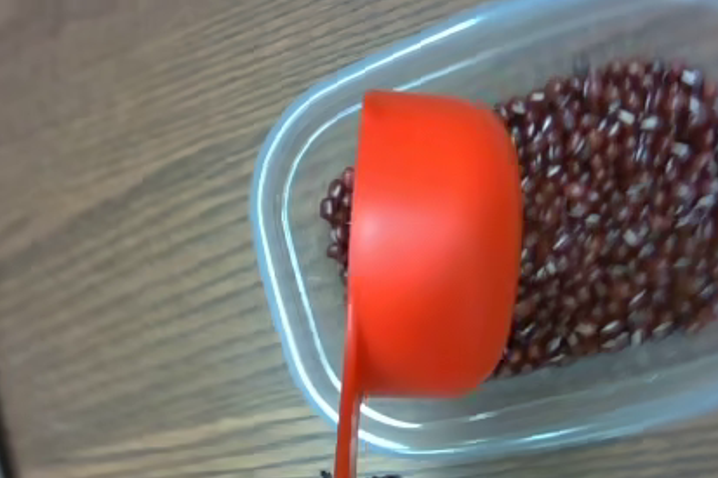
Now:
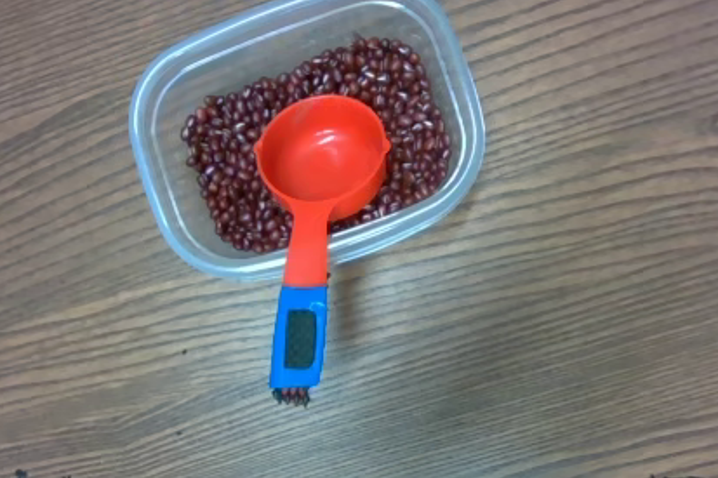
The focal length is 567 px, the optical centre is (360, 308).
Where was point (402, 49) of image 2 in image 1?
[689, 75]
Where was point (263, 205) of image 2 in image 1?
hidden
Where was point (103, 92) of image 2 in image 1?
[213, 146]
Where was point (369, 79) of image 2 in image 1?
[623, 124]
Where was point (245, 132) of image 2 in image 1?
hidden
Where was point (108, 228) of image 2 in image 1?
[209, 330]
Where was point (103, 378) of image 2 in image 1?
out of view
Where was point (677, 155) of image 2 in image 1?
out of view
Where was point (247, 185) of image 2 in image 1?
hidden
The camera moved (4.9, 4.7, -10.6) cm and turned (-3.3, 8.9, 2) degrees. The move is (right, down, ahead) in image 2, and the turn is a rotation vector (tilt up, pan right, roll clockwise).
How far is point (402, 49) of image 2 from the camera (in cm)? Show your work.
Same point in image 1: (689, 75)
Lens distortion: small
Corrected for the turn = (689, 75) rotated by (3.3, -8.9, -2) degrees = (578, 45)
Parallax in x = 578 - 402 = 176 px
Pixels from centre = 578 - 360 = 218 px
Depth = (focal length · move right - pixels from centre · move ahead) / parallax = (567 · 4.9 - 218 · (-10.6)) / 176 = (2778.3 - (-2310.8)) / 176 = 5089.1 / 176 = 28.9 cm
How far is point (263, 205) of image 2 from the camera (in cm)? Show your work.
Same point in image 1: hidden, so can't triangulate
Depth ≈ 30.3 cm
